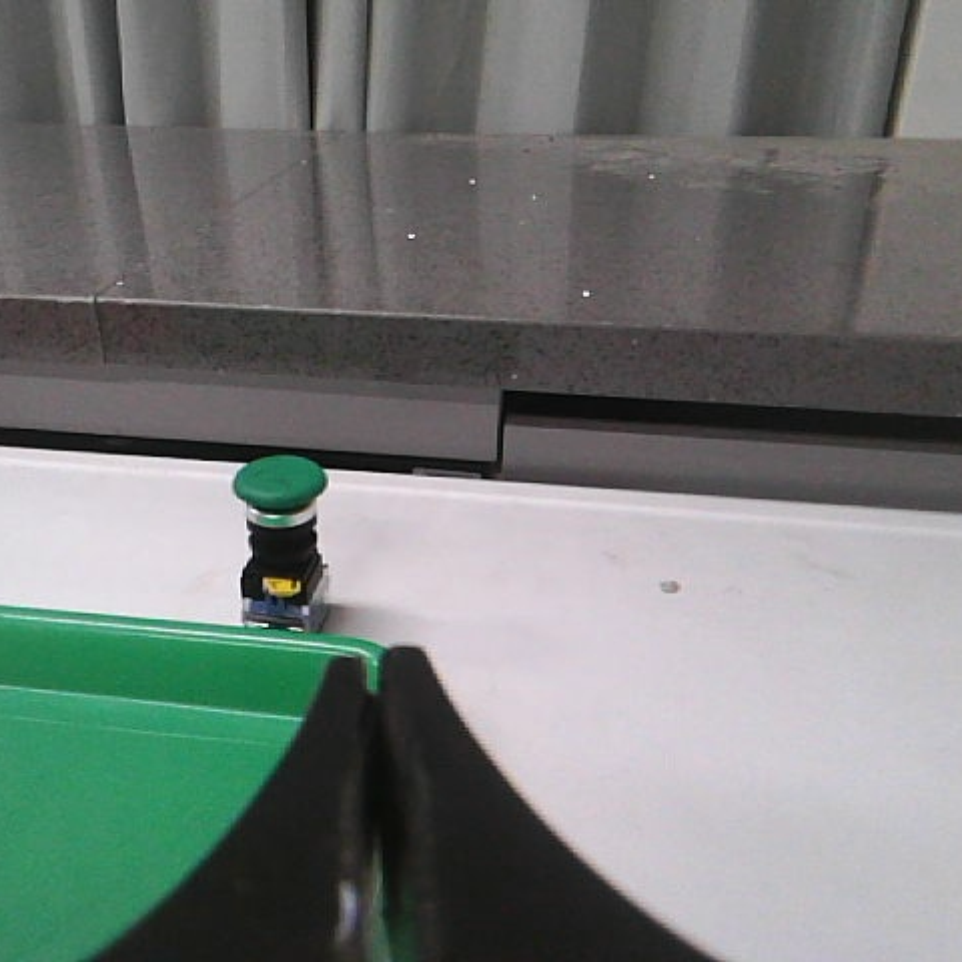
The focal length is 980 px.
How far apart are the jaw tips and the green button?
28.4 cm
